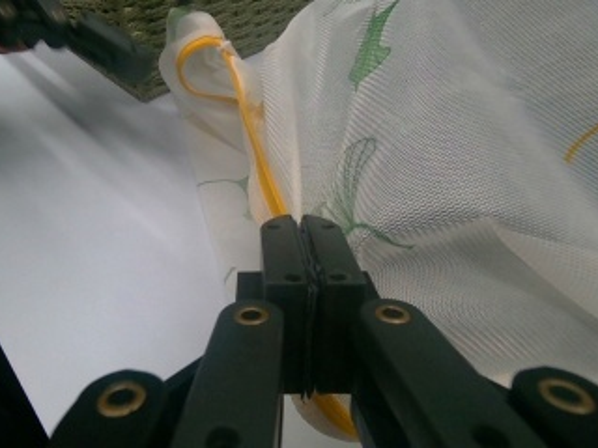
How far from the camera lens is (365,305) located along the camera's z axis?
7.6 centimetres

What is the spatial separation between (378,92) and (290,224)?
0.276ft

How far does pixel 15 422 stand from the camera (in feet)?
0.88

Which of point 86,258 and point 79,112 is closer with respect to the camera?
point 86,258

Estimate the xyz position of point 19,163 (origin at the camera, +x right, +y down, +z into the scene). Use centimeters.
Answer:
(-21.0, -4.6, 28.7)

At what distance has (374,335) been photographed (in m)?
0.07

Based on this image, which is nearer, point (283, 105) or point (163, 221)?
point (283, 105)

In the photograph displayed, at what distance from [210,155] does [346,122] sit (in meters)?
0.15

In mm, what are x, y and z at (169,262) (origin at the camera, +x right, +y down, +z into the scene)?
(-76, 23, 233)

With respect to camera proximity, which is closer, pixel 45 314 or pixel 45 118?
pixel 45 314

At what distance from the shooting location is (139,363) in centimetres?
19.2

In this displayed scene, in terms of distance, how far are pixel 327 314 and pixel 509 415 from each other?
0.04 m

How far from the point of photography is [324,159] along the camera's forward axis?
0.17 meters

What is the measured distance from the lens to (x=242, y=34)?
0.38m

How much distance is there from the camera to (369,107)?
6.67 inches

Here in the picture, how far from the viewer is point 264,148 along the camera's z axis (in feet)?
0.58
